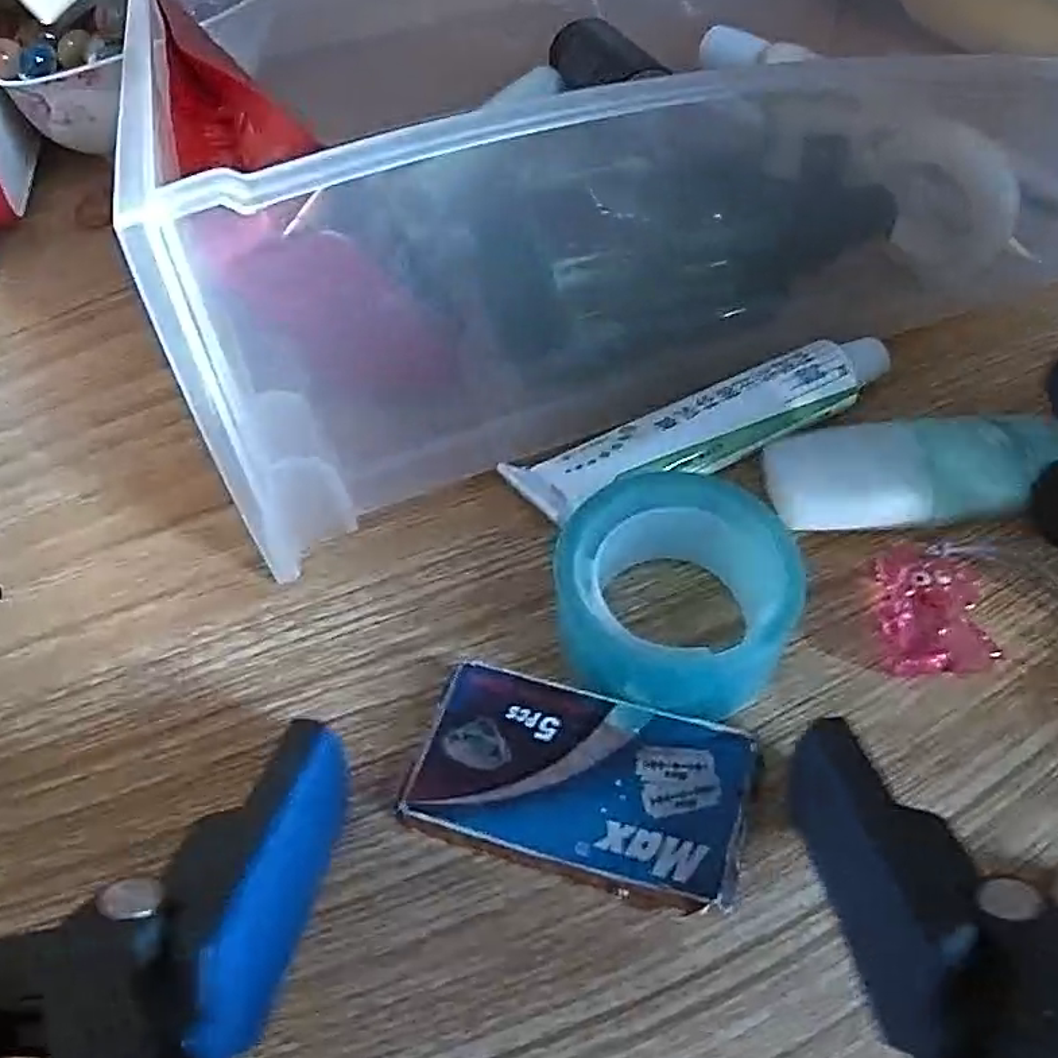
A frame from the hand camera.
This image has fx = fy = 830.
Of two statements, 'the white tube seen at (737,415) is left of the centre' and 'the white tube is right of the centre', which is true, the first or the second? the second
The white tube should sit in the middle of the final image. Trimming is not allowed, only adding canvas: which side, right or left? right
